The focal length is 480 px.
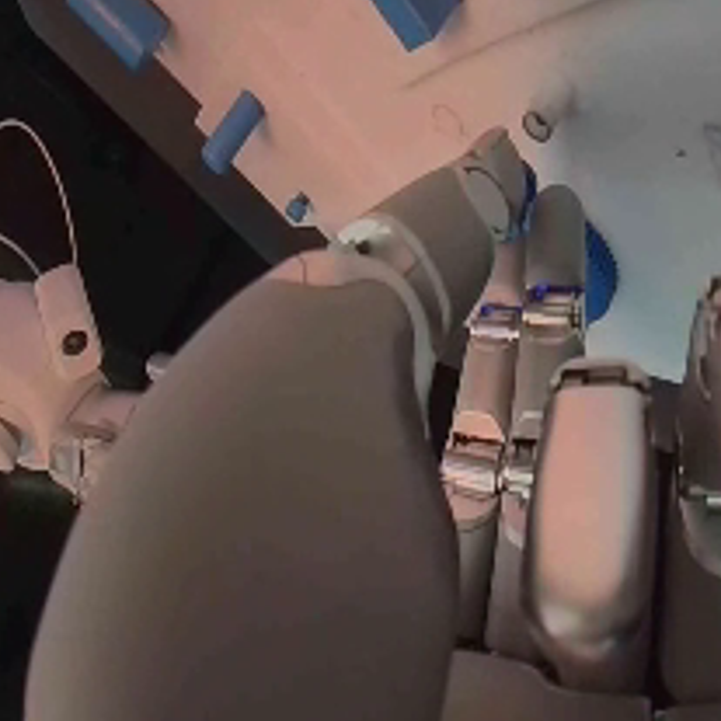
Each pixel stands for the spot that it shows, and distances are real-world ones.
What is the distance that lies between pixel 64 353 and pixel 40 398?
0.03 meters

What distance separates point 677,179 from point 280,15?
0.17 meters

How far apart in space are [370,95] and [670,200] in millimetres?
129

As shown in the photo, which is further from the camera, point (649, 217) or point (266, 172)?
point (266, 172)

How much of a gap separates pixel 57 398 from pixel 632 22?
1.159 ft

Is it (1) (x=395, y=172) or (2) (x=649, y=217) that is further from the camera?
(1) (x=395, y=172)

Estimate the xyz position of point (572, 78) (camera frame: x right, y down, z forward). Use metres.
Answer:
(0.061, -0.067, 0.122)

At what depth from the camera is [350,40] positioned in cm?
17.3

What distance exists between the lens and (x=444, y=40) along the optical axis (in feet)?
0.45

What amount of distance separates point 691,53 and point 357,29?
0.385ft

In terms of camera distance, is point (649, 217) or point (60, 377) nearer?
point (649, 217)

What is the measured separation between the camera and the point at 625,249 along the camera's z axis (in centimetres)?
16.5

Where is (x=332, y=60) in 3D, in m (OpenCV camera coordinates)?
(-0.013, -0.105, 0.194)

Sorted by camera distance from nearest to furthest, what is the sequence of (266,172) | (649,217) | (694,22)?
(694,22) → (649,217) → (266,172)

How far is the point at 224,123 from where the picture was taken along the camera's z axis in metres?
0.24

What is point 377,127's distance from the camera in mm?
218

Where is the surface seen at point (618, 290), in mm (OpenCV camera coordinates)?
(113, -25, 190)

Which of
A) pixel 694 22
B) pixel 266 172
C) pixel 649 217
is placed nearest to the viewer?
pixel 694 22

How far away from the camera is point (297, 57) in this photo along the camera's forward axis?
208 mm

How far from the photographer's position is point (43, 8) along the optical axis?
425 millimetres

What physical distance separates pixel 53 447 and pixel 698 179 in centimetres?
37.0

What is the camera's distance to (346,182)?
282 millimetres

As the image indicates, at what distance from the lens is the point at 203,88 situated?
302 mm
